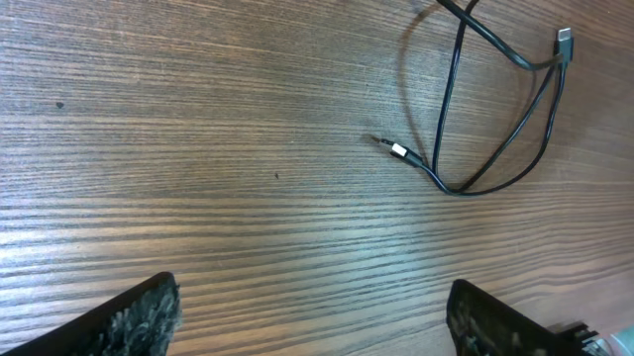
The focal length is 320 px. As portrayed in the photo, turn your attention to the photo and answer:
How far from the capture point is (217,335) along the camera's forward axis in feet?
0.66

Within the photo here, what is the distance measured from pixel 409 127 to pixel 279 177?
89 millimetres

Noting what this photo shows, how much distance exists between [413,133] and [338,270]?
0.11m

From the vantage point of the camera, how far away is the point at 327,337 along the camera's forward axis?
24.5 cm

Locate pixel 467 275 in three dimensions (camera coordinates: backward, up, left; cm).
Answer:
(-29.2, -8.8, -13.6)

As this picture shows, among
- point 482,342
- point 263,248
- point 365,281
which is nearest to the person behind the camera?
point 482,342

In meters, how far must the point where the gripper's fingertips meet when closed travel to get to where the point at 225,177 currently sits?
0.09

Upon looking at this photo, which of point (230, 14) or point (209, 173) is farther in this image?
point (209, 173)

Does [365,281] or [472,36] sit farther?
[365,281]

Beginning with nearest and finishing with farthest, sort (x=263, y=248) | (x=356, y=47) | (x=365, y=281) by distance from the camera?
1. (x=356, y=47)
2. (x=263, y=248)
3. (x=365, y=281)

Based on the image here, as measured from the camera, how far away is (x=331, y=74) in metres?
0.17

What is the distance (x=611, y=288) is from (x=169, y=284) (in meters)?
0.61

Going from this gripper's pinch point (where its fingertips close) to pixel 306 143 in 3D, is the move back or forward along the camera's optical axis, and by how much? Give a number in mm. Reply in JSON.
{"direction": "forward", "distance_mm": 83}

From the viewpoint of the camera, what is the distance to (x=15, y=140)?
0.413ft

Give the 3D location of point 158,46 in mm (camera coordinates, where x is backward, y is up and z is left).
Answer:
(-134, 56, 67)

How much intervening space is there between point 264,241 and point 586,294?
0.48 metres

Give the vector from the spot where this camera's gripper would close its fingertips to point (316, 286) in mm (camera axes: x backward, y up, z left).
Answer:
(-125, -40, 0)

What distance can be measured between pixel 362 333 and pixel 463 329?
0.633ft

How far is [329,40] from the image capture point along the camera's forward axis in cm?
16.3

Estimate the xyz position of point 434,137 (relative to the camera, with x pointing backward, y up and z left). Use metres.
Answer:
(-0.215, 0.028, -0.078)

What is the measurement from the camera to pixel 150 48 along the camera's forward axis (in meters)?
0.13

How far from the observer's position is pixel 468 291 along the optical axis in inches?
3.38

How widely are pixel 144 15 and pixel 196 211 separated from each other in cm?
9.1

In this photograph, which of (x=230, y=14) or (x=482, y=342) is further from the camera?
(x=230, y=14)

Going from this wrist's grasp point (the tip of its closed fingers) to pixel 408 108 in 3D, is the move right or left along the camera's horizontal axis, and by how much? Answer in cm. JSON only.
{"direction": "right", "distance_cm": 5.7}

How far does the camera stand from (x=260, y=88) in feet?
0.52

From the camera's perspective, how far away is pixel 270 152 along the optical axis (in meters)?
0.17
